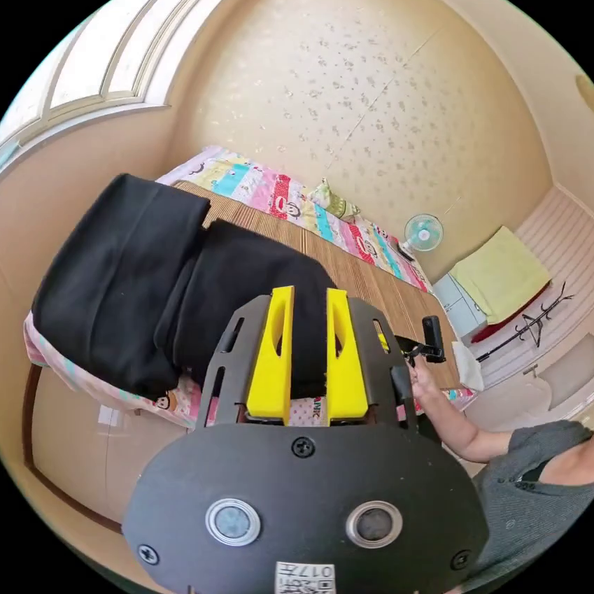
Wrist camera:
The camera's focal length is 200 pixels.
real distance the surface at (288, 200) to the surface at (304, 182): 0.6 m
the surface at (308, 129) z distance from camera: 1.4 m
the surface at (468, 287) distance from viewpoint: 2.2 m
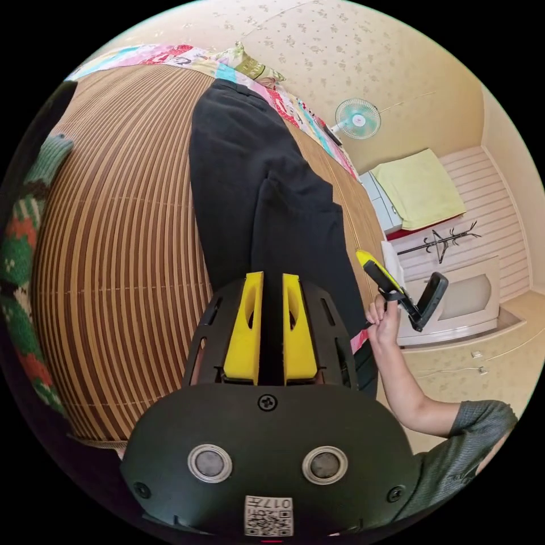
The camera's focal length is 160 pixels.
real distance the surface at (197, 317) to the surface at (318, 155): 0.9 m
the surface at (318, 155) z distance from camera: 0.7 m
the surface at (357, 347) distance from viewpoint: 0.5 m
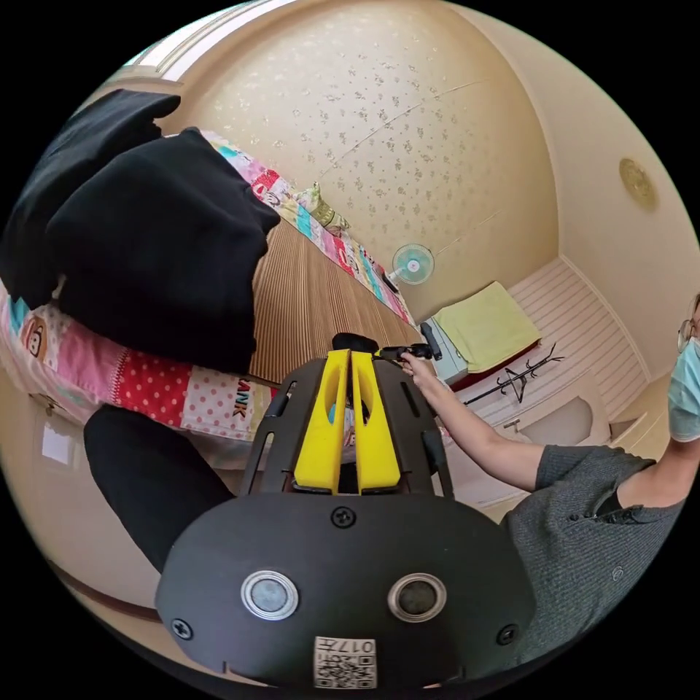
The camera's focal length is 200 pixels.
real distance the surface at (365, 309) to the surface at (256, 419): 1.0 m
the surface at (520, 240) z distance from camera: 2.1 m
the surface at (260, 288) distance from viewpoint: 0.6 m
